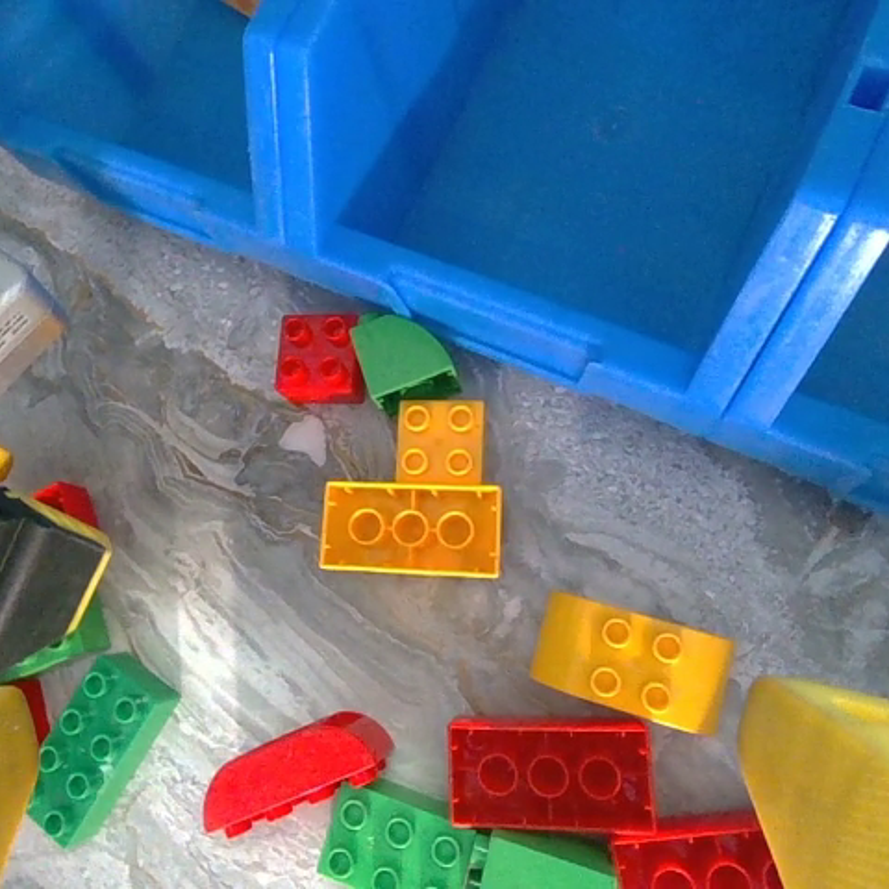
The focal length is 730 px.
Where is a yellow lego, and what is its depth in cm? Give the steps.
Location: (651, 667)
Opposite edges: (540, 638), (724, 689)
Span in the image = √((724 - 540)² + (689 - 638)²) = 191 px
True span ≈ 6.0 cm
Depth = focal length × true span / span in the image = 730 × 6.0 / 191 = 22.9 cm
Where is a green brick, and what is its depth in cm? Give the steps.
Location: (112, 721)
Opposite edges: (56, 725), (133, 773)
Span in the image = √((133 - 56)² + (773 - 725)²) = 91 px
True span ≈ 3.4 cm
Depth = focal length × true span / span in the image = 730 × 3.4 / 91 = 27.3 cm
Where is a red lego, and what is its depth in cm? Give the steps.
Location: (297, 767)
Opposite edges: (204, 807), (388, 734)
Span in the image = √((388 - 204)² + (807 - 734)²) = 198 px
True span ≈ 6.7 cm
Depth = focal length × true span / span in the image = 730 × 6.7 / 198 = 24.7 cm
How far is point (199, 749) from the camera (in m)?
0.28
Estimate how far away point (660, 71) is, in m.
0.29
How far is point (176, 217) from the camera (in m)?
0.29
